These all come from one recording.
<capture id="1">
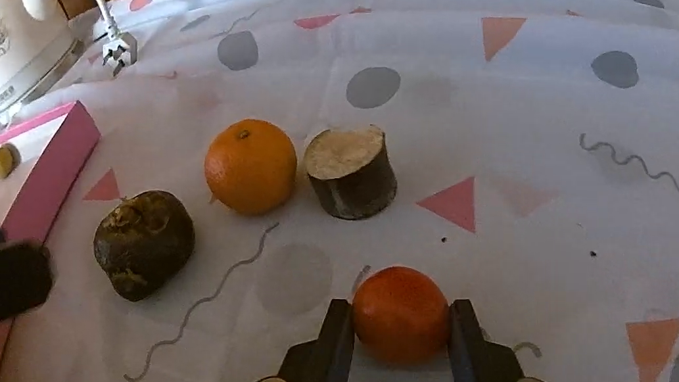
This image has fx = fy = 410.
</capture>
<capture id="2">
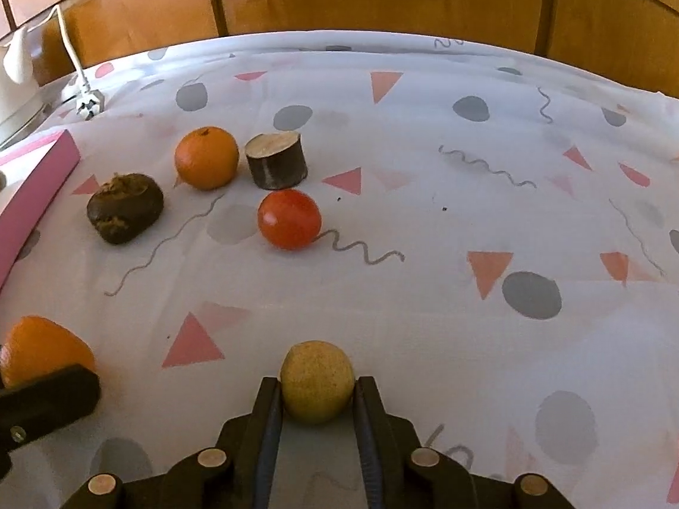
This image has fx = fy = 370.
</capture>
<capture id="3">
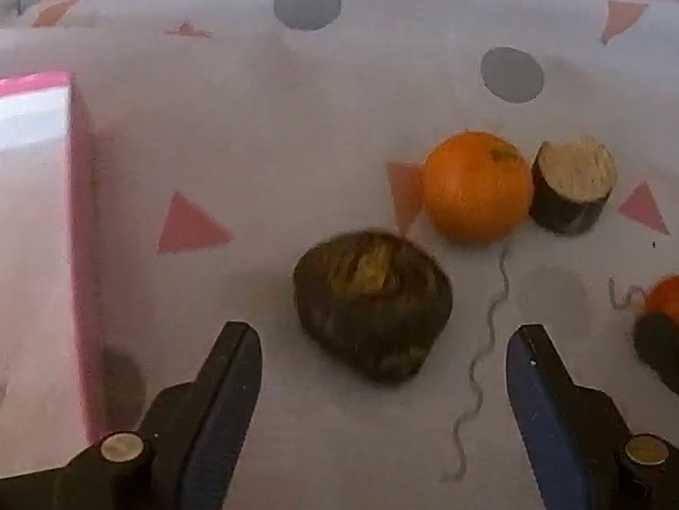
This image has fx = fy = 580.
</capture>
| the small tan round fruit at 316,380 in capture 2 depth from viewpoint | 11 centimetres. |
